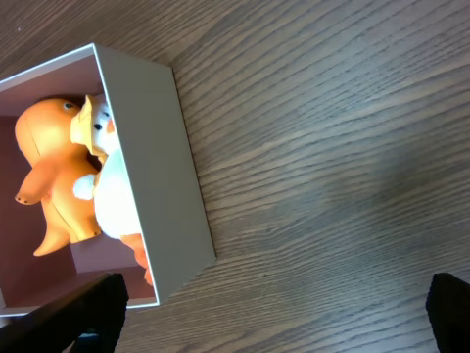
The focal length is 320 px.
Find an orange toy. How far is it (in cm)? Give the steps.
Location: (56, 157)
Edge pixels: (34, 104), (71, 242)
Apparent size = √((71 − 34)² + (242 − 104)²) = 143 px
Actual size ≈ 13.0 cm
Distance from the camera = focal length × actual size / apparent size = 320 × 13.0 / 143 = 29.1 cm
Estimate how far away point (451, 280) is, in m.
0.08
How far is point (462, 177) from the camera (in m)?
0.24
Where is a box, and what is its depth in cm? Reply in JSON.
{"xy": [25, 279], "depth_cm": 30.6}
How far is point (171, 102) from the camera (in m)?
0.29
